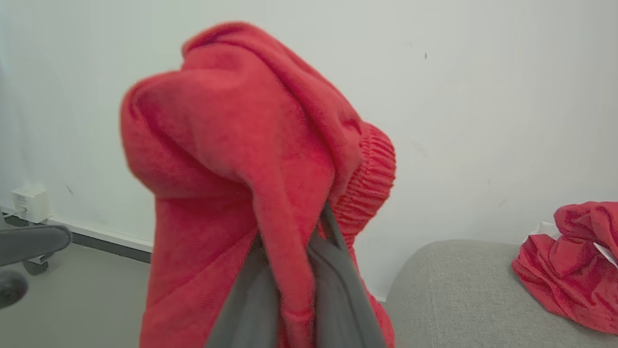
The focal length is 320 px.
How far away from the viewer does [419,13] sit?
0.521 meters

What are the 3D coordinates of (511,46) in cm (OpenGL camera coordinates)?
(32.0, 20.3, -50.3)

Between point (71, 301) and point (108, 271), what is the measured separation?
11.9 cm

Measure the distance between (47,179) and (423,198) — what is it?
3.360ft

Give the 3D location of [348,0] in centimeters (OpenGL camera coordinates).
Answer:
(6.6, 29.6, -54.0)

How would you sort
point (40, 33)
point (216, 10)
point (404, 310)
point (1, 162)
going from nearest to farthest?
point (404, 310) → point (216, 10) → point (40, 33) → point (1, 162)

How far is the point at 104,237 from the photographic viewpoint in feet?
2.940

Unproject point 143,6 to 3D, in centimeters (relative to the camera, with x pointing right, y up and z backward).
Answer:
(-34.1, 34.4, -63.6)

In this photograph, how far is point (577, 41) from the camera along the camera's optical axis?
0.477 metres

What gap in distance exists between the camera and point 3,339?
2.062 feet

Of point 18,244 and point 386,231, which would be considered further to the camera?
point 386,231

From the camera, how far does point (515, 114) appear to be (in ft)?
1.759

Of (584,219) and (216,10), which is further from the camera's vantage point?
(216,10)

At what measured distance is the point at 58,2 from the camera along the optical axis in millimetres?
683

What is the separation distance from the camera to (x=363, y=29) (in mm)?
550

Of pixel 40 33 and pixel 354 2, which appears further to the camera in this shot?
pixel 40 33

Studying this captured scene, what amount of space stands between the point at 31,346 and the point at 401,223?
2.680 ft

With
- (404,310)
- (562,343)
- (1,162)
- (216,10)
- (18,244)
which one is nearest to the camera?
(18,244)

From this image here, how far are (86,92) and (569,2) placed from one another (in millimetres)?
977

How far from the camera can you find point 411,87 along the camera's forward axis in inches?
22.16

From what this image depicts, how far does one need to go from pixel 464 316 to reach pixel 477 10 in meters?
0.451

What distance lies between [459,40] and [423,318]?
1.410ft

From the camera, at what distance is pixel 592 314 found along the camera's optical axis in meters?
0.293
